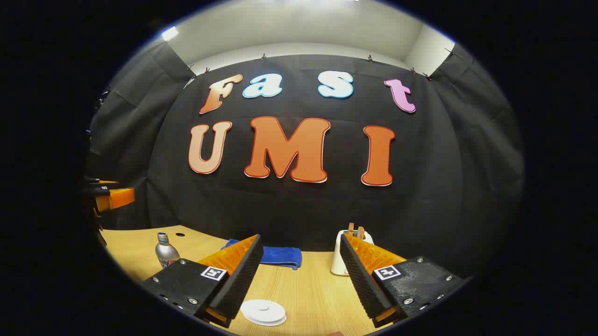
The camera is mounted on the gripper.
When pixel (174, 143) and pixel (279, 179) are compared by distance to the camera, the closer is pixel (279, 179).
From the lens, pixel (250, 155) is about 65.7 centimeters away.
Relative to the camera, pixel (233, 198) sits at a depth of 65.2 centimeters.
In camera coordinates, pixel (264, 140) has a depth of 65.3 centimeters.
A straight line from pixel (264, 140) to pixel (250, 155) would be 10.1 centimeters long.
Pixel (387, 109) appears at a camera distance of 58.0 centimeters.
